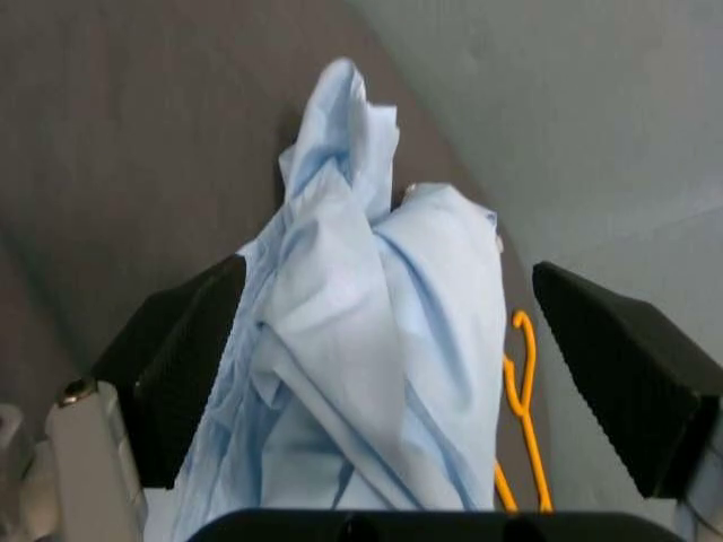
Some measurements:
Could you tell me how far apart point 604,469 and point 635,178 really are? Use centimetres. Leave out the unit.
30.3
Which one is closer up, point 635,178 or point 150,125?
point 150,125
Estimate the distance from the camera to point 238,104. Use centimetres. Leave out the unit.
24.1
How distant is point 601,276 from point 238,104? Use centimetres. Leave out the unit.
55.9
Check which of point 635,137 and point 168,174 is farther from the camera.
point 635,137
Quick sanity check: point 601,276 more than 120 cm out from the camera? (Y/N)
N.
Find the distance between point 604,469 and the camera. Use centimetres. Leave out the unit.
48.5
Taking depth into account, what's the distance between point 150,125 and point 635,137? Use centimetres. Leave out the unit.
54.4
